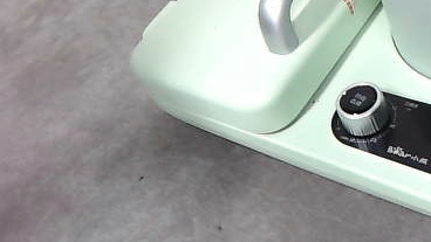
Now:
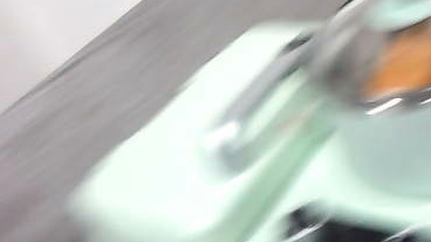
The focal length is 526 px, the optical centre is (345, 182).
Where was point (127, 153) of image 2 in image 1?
[172, 21]
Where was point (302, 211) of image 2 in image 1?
[358, 93]
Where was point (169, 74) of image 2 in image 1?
out of view
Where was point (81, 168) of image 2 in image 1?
[119, 34]
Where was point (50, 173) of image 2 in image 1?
[89, 37]
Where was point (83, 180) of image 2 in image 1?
[123, 47]
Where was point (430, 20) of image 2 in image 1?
out of view
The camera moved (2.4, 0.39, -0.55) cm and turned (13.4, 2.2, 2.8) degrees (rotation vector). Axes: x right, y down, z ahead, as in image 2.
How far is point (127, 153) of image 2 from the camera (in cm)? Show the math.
Same point in image 1: (172, 21)
Lens distortion: small
With the camera's turn undone = (172, 21) rotated by (-13.4, -2.2, -2.8) degrees = (152, 156)
Disparity in x = 152 - 127 = 25 px
Pixels from centre = 152 - 345 = -193 px
Depth = (focal length * move right - pixels from centre * move ahead) / disparity = (526 * 2.4 - (-193) * (-0.55)) / 25 = (1262.4 - 106.15) / 25 = 1156.25 / 25 = 46.2 cm
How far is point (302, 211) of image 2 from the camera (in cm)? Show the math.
Same point in image 1: (358, 93)
Lens distortion: small
With the camera's turn undone = (358, 93) rotated by (-13.4, -2.2, -2.8) degrees = (336, 217)
Disparity in x = 336 - 302 = 34 px
Pixels from centre = 336 - 345 = -9 px
Depth = (focal length * move right - pixels from centre * move ahead) / disparity = (526 * 2.4 - (-9) * (-0.55)) / 34 = (1262.4 - 4.95) / 34 = 1257.45 / 34 = 37.0 cm
